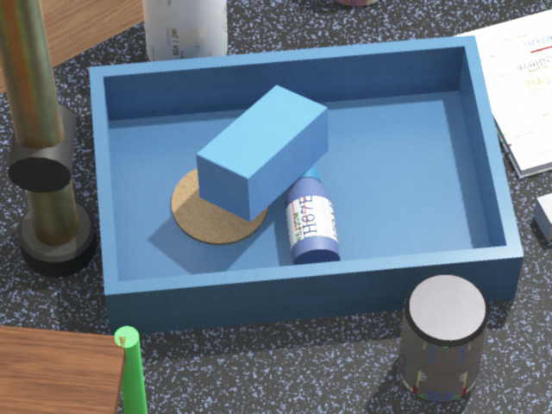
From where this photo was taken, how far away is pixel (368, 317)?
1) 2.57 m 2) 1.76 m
2) 1.76 m
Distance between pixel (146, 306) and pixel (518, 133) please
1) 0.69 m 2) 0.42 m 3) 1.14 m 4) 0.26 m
2) 0.42 m
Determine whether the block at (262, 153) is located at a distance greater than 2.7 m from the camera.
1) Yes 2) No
2) No
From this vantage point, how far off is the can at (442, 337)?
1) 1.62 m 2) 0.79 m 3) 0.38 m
1) 1.62 m
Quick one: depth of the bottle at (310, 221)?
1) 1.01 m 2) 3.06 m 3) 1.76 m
3) 1.76 m
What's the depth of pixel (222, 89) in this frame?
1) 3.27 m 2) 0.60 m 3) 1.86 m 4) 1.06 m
3) 1.86 m
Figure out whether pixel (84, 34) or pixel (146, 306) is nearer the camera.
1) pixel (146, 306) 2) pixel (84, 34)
1) pixel (146, 306)
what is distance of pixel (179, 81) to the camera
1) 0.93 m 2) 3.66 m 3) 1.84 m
3) 1.84 m
